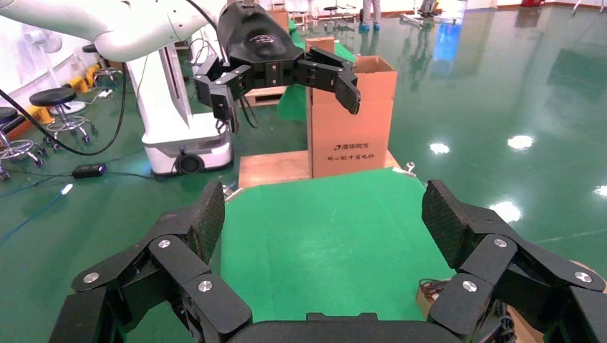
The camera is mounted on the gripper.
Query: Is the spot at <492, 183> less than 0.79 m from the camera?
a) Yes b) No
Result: b
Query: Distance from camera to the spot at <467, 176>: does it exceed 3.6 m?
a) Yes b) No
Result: b
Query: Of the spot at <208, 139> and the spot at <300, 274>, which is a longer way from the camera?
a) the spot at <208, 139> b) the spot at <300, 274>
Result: a
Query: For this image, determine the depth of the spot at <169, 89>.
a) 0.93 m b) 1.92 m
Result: b
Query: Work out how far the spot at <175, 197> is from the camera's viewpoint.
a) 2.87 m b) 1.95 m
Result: b
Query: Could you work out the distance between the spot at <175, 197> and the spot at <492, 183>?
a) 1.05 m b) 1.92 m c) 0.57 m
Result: b
